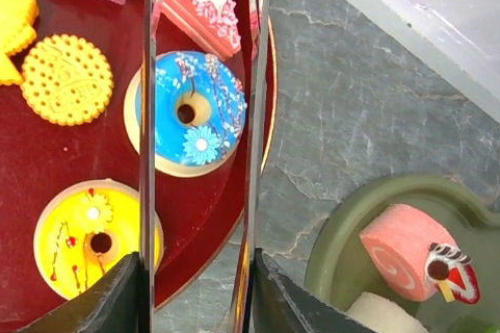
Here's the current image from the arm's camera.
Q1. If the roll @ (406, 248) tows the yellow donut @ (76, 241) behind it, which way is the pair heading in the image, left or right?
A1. right

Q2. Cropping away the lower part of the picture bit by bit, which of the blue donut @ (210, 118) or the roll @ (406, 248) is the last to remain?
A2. the blue donut

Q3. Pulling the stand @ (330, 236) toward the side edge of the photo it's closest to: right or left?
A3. right

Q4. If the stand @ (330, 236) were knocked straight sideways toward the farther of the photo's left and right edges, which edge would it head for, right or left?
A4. left

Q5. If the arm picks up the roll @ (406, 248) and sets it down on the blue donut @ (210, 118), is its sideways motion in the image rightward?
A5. no

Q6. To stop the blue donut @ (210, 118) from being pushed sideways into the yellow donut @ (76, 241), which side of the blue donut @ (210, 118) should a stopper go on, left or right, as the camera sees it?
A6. left

